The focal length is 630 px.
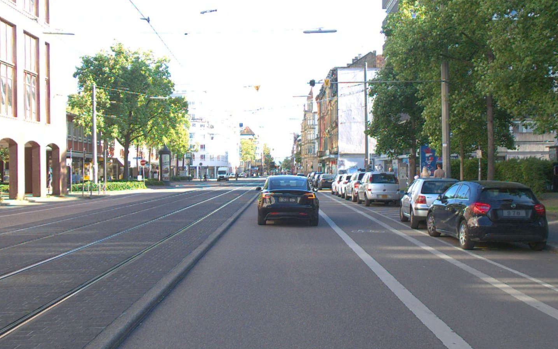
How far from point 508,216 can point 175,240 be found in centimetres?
740

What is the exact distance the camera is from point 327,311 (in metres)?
7.30

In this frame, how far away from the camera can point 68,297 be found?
25.9 ft

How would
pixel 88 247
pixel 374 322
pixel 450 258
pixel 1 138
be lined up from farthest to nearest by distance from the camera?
pixel 1 138
pixel 88 247
pixel 450 258
pixel 374 322

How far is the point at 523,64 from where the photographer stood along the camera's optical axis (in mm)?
20025

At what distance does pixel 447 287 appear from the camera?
899cm

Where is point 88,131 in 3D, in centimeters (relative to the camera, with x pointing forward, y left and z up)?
(6916, 2087, 449)

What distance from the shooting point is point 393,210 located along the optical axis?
27.6 metres

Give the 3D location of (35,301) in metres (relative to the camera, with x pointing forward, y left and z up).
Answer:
(7.77, 2.99, -1.48)

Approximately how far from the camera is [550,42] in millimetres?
20089

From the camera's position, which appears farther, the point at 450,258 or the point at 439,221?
the point at 439,221

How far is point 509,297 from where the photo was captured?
8285 mm

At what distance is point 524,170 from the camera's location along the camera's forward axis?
30.6 metres

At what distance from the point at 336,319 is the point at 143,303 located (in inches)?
88.3

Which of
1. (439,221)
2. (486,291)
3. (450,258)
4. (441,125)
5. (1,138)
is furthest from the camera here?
(1,138)

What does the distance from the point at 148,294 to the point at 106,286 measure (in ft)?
3.46

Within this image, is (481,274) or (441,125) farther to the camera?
(441,125)

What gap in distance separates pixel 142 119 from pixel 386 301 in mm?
71700

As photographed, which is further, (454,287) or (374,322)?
(454,287)

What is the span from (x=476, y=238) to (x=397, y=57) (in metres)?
18.7

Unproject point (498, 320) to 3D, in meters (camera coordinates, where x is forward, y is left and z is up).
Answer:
(6.86, -2.41, -1.53)

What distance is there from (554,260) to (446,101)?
1931cm

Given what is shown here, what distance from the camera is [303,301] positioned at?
25.9ft
